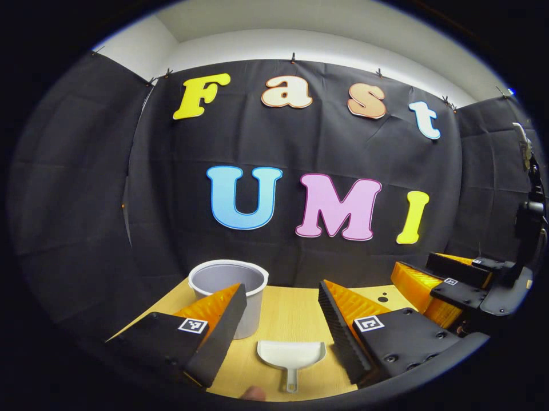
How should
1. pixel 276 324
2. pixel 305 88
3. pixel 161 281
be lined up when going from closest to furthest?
pixel 276 324 < pixel 305 88 < pixel 161 281

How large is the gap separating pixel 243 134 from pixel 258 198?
11.22 inches

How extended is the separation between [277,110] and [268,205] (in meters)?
0.414

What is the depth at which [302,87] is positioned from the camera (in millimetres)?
578

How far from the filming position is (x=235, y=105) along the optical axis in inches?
24.58

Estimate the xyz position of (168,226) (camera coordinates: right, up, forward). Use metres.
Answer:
(-0.473, -0.103, 0.717)

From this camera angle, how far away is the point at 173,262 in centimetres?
76.3

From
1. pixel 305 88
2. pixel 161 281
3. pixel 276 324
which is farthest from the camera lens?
pixel 161 281

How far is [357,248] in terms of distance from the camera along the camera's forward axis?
0.660 metres

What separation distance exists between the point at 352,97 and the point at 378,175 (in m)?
0.377

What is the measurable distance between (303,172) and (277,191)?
0.121 meters

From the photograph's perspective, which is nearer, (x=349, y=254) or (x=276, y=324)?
(x=276, y=324)

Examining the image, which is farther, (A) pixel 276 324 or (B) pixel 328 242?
(B) pixel 328 242

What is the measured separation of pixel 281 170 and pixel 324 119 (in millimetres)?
276

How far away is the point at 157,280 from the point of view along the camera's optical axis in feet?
2.508

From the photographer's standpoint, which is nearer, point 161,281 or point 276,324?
point 276,324

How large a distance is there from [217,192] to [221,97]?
46.4 centimetres

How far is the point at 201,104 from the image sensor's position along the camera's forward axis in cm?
62.8

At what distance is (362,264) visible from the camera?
668 mm

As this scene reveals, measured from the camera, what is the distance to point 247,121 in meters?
0.624

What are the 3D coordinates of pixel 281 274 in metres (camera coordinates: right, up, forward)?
(0.026, -0.320, 0.694)

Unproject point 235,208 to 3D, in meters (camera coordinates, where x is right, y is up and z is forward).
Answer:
(-0.147, -0.011, 0.676)

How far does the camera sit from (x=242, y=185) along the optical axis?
665 millimetres
